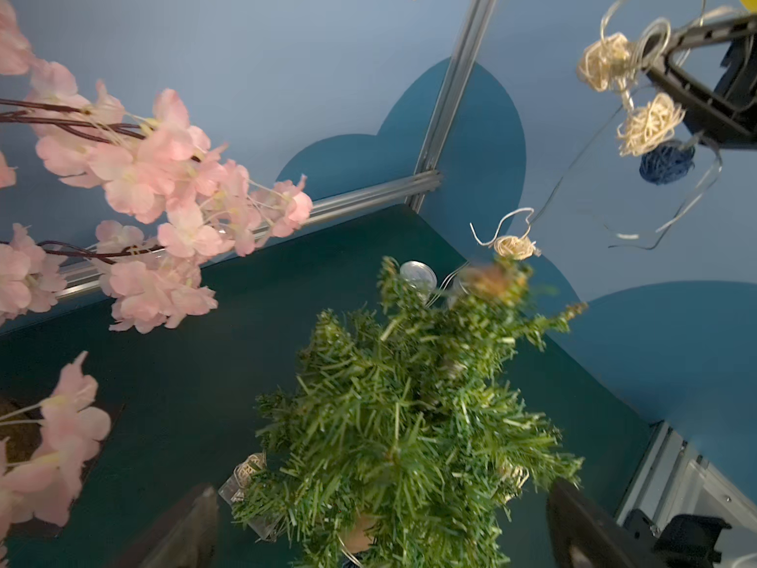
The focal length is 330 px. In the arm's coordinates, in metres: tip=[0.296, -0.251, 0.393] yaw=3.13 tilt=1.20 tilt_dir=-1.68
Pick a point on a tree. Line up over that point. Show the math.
Tree: at (409, 444)
Where the gripper would land: (318, 553)
Offset right in the picture ≈ 0.034 m
Offset up in the picture ≈ 0.037 m
Picture right, in the arm's axes = (cos(yaw), sin(yaw)) = (cos(3.13), sin(3.13)) = (-1.000, 0.012)
Picture up, in the arm's axes = (-sin(yaw), cos(yaw)) = (-0.012, -1.000)
Move = offset right × picture right + offset up × picture up = 0.034 × (-1.000, 0.012) + 0.037 × (-0.012, -1.000) = (-0.034, -0.037) m
Target = tip + move = (0.296, -0.251) + (-0.034, -0.037) = (0.262, -0.288) m
Distance to move = √((-0.034)² + (-0.037)²) = 0.050 m
Lined up already (within 0.02 m)? 0.050 ≥ 0.02, so no
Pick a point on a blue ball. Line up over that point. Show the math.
Blue ball: at (668, 164)
Where the gripper would land: (318, 553)
Offset right in the picture ≈ 0.189 m
Offset up in the picture ≈ 0.184 m
Picture right, in the arm's axes = (cos(yaw), sin(yaw)) = (cos(3.13), sin(3.13)) = (-1.000, 0.012)
Picture up, in the arm's axes = (-sin(yaw), cos(yaw)) = (-0.012, -1.000)
Move = offset right × picture right + offset up × picture up = 0.189 × (-1.000, 0.012) + 0.184 × (-0.012, -1.000) = (-0.191, -0.182) m
Target = tip + move = (0.296, -0.251) + (-0.191, -0.182) = (0.105, -0.433) m
Distance to move = √((-0.191)² + (-0.182)²) = 0.264 m
Lined up already (within 0.02 m)? 0.264 ≥ 0.02, so no
